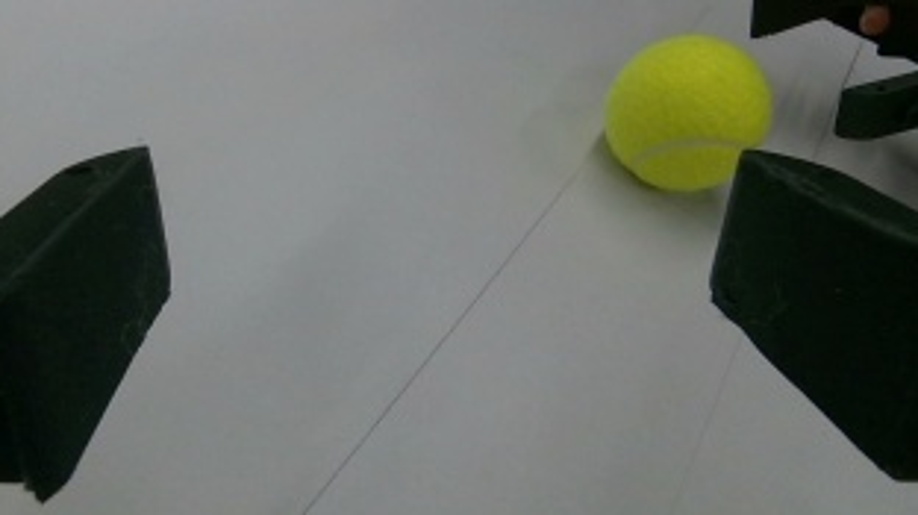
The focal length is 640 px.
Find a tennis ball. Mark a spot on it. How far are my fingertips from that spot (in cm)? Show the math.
Where the fingertips would meet: at (428, 207), depth ≈ 10.8 cm
Tennis ball: at (687, 110), depth ≈ 25.3 cm
Forward = object depth - fingertip depth = 25.3 - 10.8 = 14.5 cm
Right of the fingertips ≈ 10.9 cm
Down from the fingertips ≈ -4.5 cm
Distance = sqrt(forward^2 + right^2 + down^2) = sqrt(14.5^2 + 10.9^2 + (-4.5)^2) = 18.7 cm
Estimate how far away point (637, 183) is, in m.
0.30
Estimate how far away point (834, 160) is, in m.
0.34
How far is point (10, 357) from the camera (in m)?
0.06
